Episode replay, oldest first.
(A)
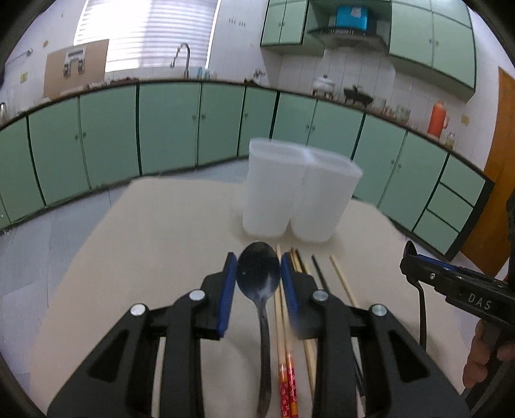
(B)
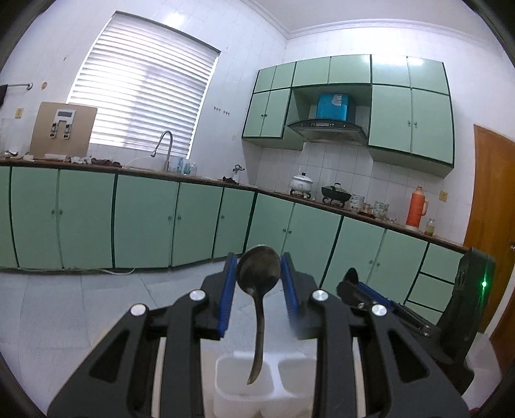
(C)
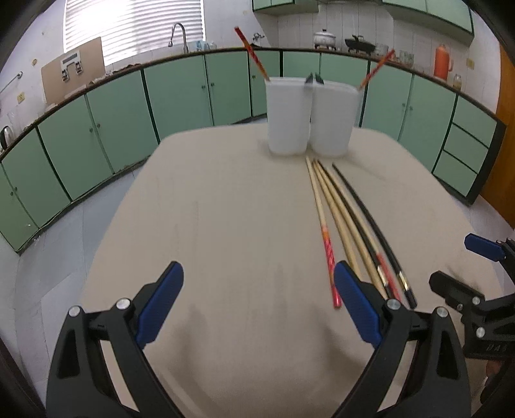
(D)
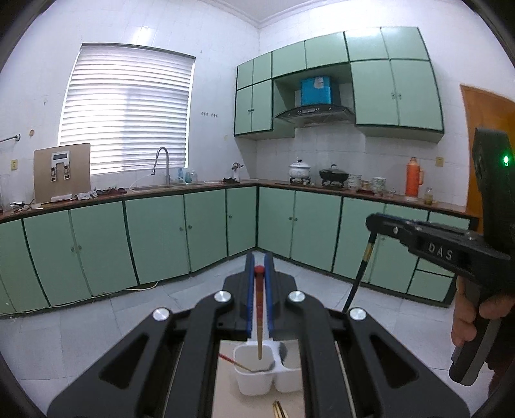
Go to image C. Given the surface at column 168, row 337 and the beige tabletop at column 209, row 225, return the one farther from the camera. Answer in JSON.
{"estimate": "beige tabletop at column 209, row 225"}
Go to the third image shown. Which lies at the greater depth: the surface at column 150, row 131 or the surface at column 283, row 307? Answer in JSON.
{"estimate": "surface at column 150, row 131"}
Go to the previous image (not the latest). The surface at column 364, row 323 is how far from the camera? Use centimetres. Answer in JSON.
{"estimate_cm": 7.1}
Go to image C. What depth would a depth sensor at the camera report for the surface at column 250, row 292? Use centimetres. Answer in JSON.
{"estimate_cm": 15.9}
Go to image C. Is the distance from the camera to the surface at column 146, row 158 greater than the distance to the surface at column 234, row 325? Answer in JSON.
{"estimate": true}
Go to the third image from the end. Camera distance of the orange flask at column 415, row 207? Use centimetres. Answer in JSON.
{"estimate_cm": 117.2}
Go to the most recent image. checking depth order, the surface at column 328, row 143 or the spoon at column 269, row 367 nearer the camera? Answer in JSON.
{"estimate": "spoon at column 269, row 367"}
